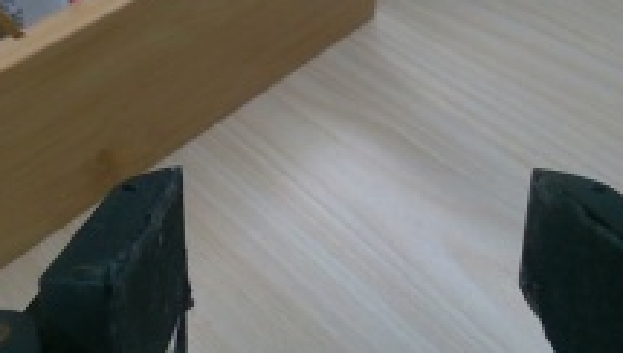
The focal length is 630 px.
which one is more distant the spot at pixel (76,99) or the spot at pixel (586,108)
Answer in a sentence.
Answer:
Comparing how far the spot at pixel (76,99) and the spot at pixel (586,108) are from the camera, the farther is the spot at pixel (586,108).
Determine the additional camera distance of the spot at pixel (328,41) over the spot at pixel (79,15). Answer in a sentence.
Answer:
Behind the spot at pixel (79,15), at a greater camera distance, sits the spot at pixel (328,41), by 3.8in.
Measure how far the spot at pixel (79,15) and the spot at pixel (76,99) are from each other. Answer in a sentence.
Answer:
The vector from the spot at pixel (79,15) to the spot at pixel (76,99) has a length of 1.1in.
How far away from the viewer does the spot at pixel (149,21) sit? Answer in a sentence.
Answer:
Relative to the camera, the spot at pixel (149,21) sits at a depth of 8.0in.
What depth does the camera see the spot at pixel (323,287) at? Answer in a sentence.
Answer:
The scene depth at the spot at pixel (323,287) is 8.4in.
